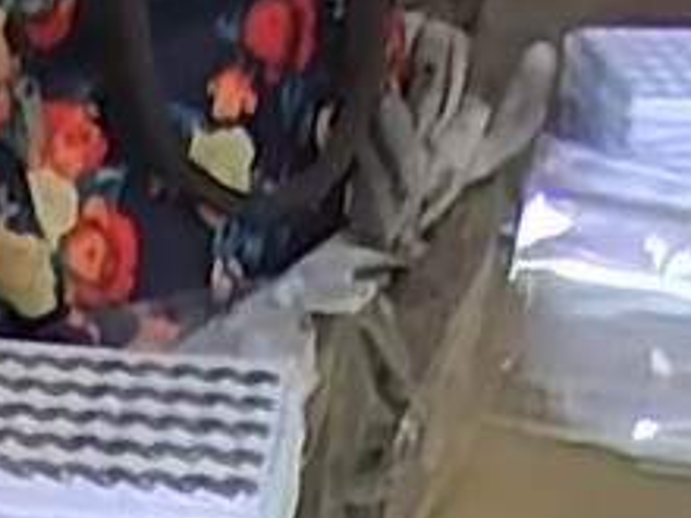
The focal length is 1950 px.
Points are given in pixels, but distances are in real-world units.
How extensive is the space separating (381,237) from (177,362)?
17.6cm

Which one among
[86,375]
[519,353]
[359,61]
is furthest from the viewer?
[359,61]

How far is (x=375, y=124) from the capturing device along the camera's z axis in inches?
29.07

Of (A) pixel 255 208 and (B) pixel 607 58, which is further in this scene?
(B) pixel 607 58

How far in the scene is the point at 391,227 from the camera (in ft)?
2.425

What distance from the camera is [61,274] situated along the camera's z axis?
2.044 feet

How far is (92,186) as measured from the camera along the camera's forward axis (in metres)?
0.648

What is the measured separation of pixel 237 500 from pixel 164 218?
0.154 metres

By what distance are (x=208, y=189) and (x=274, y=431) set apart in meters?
0.122

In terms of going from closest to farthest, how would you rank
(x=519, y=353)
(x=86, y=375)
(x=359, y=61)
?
(x=86, y=375)
(x=519, y=353)
(x=359, y=61)

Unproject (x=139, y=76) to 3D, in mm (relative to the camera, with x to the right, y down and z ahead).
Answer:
(-69, -61, 652)

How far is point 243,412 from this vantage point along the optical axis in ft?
1.870

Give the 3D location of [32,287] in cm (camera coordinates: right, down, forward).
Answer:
(-10.1, 0.9, 62.6)

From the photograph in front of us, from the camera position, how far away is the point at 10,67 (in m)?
0.609

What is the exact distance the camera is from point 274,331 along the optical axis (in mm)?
698

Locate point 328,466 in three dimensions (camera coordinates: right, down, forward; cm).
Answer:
(-0.6, 6.6, 62.3)

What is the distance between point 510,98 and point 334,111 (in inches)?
4.27

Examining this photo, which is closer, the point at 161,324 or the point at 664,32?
the point at 161,324

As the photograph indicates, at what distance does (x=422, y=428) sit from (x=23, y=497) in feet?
0.431

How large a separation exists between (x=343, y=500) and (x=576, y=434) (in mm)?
75

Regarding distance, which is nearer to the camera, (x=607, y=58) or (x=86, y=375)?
(x=86, y=375)

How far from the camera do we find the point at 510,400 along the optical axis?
602 mm

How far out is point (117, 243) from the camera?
64.8 centimetres
